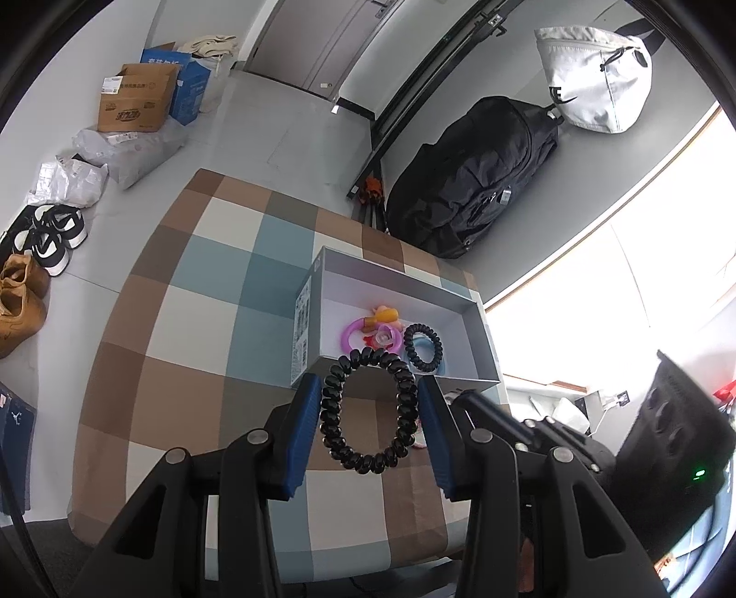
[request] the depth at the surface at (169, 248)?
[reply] 20.2 cm
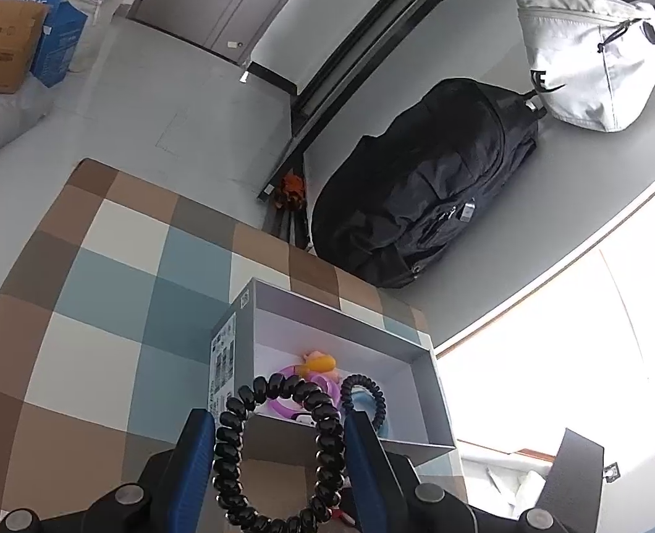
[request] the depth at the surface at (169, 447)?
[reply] 19.0 cm
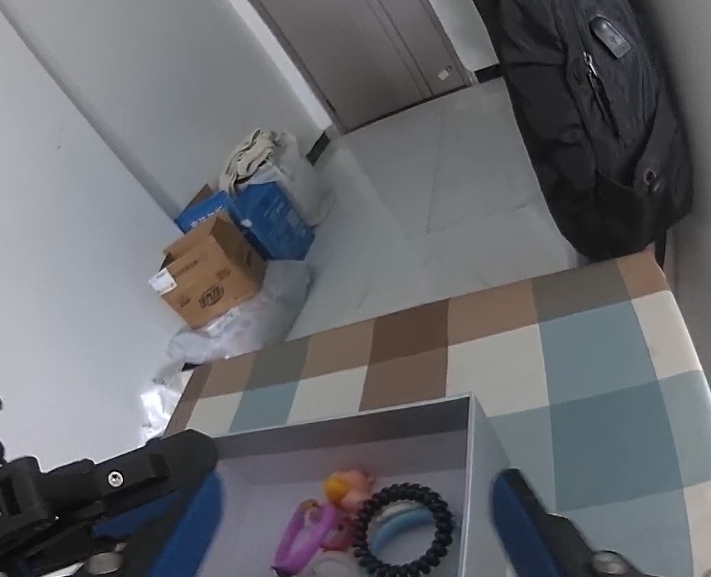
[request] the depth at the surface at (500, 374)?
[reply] 24.6 cm
